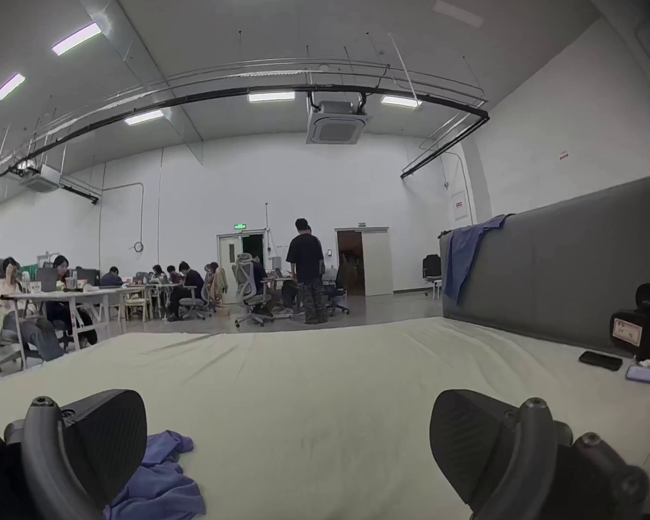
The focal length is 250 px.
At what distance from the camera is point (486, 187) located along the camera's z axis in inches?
276.65

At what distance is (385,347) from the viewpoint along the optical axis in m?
0.978

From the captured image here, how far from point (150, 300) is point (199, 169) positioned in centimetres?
456.8

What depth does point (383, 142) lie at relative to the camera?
26.149ft

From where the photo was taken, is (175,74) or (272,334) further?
(175,74)

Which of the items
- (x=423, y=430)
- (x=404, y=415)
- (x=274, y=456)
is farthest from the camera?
(x=404, y=415)

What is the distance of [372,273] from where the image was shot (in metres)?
7.707

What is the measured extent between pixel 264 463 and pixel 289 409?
196 mm

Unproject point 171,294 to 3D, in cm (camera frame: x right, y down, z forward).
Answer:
(-302.6, 68.7, 432.6)

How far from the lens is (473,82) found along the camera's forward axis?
4.583 meters

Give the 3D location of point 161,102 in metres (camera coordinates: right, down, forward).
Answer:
(-2.620, -2.720, 3.084)

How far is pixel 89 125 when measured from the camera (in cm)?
268.9

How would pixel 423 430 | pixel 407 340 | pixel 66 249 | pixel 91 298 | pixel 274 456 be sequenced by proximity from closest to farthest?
pixel 274 456, pixel 423 430, pixel 407 340, pixel 91 298, pixel 66 249

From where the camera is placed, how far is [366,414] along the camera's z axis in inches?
19.42

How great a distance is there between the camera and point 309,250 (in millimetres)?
3883

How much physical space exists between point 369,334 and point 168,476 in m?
1.082

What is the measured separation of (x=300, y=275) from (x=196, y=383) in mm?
3267

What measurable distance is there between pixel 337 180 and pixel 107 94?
6789 mm

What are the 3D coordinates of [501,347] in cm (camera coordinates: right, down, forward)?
(67.4, 31.4, 77.2)

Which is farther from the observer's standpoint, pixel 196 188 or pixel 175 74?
pixel 196 188

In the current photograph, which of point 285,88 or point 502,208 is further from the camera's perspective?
point 502,208

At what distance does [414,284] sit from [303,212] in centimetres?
420.6

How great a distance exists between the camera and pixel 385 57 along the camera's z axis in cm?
419.3
